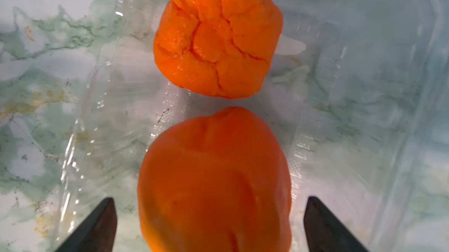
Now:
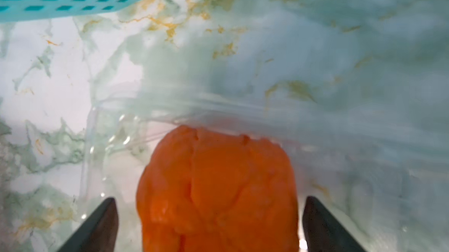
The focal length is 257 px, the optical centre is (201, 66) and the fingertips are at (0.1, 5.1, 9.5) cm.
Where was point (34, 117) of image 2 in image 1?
[25, 4]
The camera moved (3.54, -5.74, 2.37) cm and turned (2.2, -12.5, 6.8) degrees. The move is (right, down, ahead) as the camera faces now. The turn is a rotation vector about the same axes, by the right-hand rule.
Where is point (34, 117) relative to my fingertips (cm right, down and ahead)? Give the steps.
In image 1: (25, 4)
Lens distortion: small, but non-square pixels can throw off triangulation
Depth by eye ≈ 19.1 cm
Right of the camera ≈ -12.5 cm
Down from the camera ≈ 3.6 cm
Offset = (right, down, depth) - fingertips = (-12.5, 3.6, 19.1) - (0.1, 5.1, 9.5) = (-12.6, -1.5, 9.6) cm
Between the fingers? no
